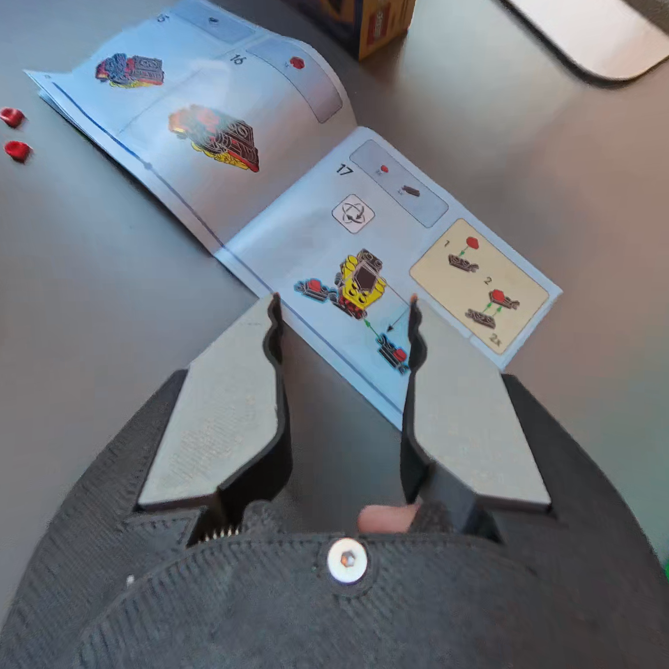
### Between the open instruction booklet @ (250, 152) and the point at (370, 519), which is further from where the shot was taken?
the open instruction booklet @ (250, 152)

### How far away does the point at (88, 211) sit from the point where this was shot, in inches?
6.3 inches

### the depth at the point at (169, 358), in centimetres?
14.6 centimetres

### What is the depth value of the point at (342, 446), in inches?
5.5 inches

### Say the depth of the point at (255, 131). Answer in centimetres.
15.2 centimetres

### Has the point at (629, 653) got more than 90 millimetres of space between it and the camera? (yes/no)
no

